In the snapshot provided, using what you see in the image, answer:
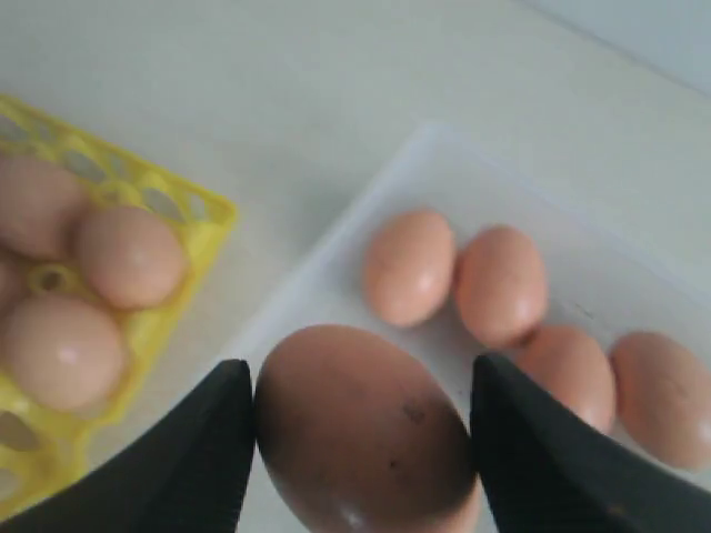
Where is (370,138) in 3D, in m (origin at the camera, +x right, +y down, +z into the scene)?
(0.010, -0.064, 0.327)

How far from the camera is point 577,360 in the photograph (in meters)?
0.226

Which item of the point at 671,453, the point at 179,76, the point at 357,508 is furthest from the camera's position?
the point at 179,76

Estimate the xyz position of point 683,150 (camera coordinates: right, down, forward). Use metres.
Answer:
(0.196, -0.056, 0.329)

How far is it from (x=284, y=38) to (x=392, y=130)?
9.5 cm

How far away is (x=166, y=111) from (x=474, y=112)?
0.186 m

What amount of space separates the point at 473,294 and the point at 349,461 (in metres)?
0.163

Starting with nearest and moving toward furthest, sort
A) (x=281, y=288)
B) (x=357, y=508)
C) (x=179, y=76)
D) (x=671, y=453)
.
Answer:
(x=357, y=508), (x=671, y=453), (x=281, y=288), (x=179, y=76)

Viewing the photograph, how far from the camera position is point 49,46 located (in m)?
0.343

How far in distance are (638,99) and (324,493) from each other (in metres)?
0.332

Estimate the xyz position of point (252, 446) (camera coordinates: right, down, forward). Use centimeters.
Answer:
(-2.1, 4.3, 11.6)

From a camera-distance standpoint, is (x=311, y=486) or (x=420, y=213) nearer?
(x=311, y=486)

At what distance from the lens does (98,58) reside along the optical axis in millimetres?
341

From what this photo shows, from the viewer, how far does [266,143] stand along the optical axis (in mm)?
323

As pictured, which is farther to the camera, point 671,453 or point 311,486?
point 671,453

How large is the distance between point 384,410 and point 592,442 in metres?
0.036

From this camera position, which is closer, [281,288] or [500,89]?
[281,288]

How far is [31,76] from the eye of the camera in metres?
0.335

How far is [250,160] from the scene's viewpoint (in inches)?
12.55

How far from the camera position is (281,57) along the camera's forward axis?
0.346 meters

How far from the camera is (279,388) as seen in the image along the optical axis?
110 mm

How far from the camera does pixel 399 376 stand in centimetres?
11.0

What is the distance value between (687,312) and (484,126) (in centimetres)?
15.0
